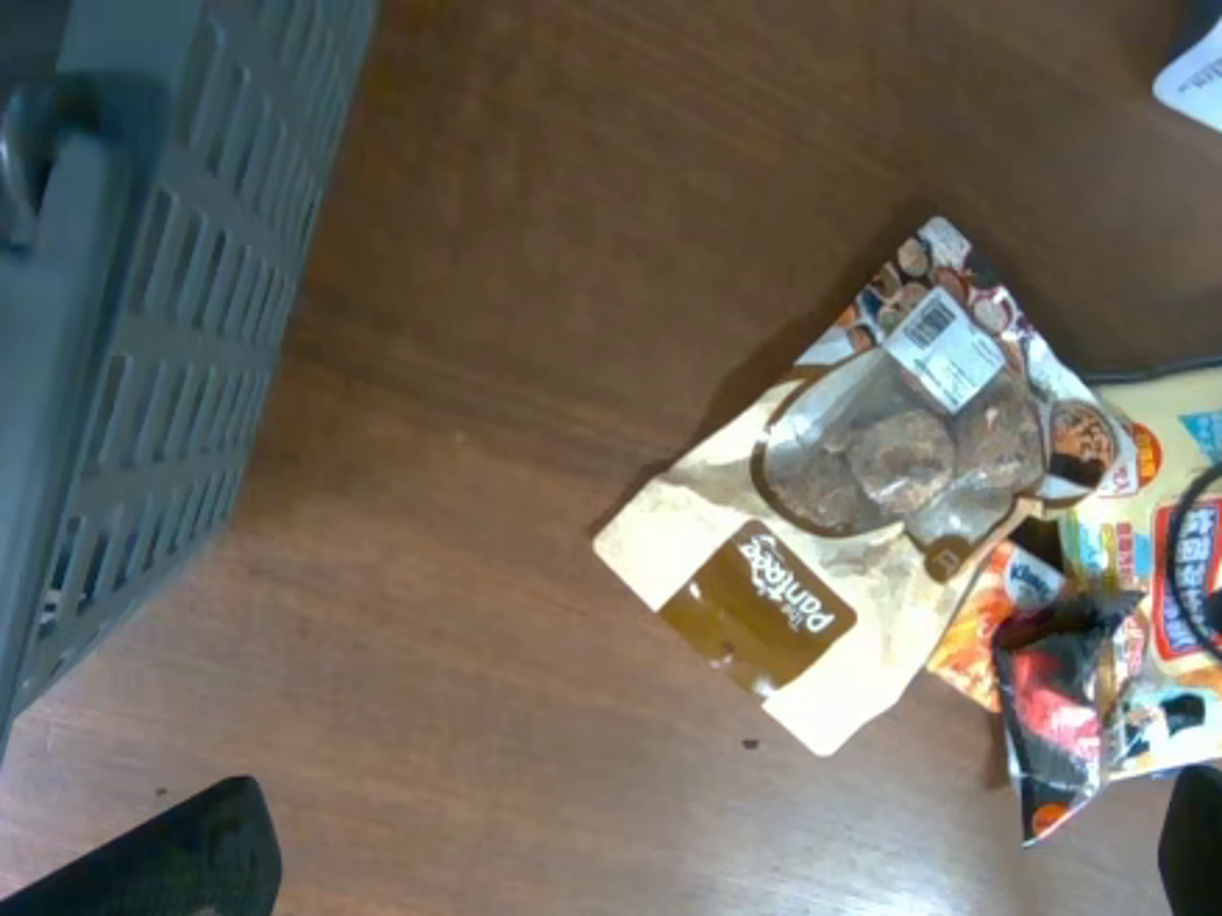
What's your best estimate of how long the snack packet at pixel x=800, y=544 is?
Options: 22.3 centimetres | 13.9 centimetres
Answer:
22.3 centimetres
